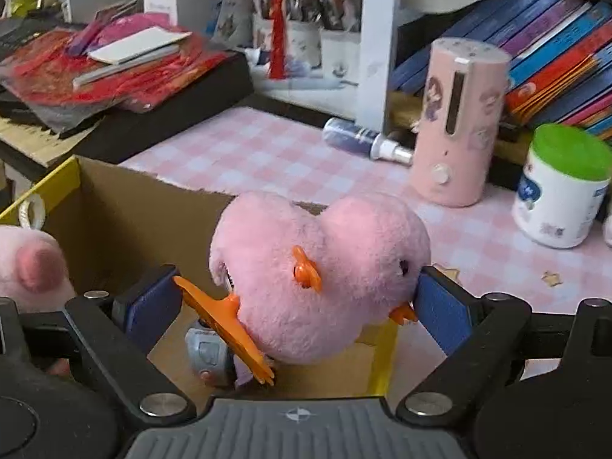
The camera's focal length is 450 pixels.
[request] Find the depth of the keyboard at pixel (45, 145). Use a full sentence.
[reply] Looking through the camera, the keyboard at pixel (45, 145) is about 0.537 m away.
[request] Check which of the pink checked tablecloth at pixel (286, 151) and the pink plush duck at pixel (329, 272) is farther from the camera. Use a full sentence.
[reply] Of the pink checked tablecloth at pixel (286, 151) and the pink plush duck at pixel (329, 272), the camera is farther from the pink checked tablecloth.
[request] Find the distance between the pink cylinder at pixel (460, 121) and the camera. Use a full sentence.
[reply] The scene depth at the pink cylinder at pixel (460, 121) is 0.418 m.
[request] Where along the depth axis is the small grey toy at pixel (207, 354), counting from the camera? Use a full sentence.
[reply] From the lens, the small grey toy at pixel (207, 354) is about 0.262 m away.
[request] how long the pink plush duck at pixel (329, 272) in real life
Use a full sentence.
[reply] Lengthwise, the pink plush duck at pixel (329, 272) comes in at around 0.062 m.
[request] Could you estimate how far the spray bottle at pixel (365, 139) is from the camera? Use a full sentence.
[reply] The z-distance from the camera to the spray bottle at pixel (365, 139) is 0.541 m.
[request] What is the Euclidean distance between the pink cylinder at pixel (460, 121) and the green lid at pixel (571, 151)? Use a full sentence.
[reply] The pink cylinder at pixel (460, 121) and the green lid at pixel (571, 151) are 0.118 m apart.
